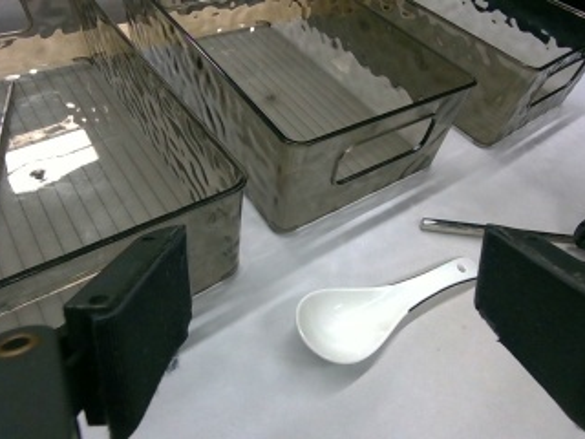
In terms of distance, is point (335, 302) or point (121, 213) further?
point (121, 213)

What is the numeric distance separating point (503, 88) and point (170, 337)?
0.314 metres

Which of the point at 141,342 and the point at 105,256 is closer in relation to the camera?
the point at 141,342

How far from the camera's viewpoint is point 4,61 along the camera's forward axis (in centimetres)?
31.6

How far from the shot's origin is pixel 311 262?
0.244 metres

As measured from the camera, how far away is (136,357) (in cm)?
7.0

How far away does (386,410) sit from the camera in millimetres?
193

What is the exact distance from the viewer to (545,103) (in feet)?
1.154

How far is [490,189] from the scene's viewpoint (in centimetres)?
30.7

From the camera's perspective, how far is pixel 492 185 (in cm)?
30.9

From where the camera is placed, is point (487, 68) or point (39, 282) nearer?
point (39, 282)

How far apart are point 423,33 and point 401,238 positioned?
0.623 ft

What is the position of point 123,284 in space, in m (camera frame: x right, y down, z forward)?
(-0.030, 0.011, 0.070)

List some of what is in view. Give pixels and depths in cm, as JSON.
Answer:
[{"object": "spoon", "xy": [355, 321], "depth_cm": 22.1}]

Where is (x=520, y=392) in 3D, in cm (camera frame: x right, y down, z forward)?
(12.1, 9.2, 20.5)

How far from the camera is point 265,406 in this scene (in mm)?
188

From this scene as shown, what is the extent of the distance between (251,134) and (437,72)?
5.89 inches

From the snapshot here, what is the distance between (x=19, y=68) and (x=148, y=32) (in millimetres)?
112
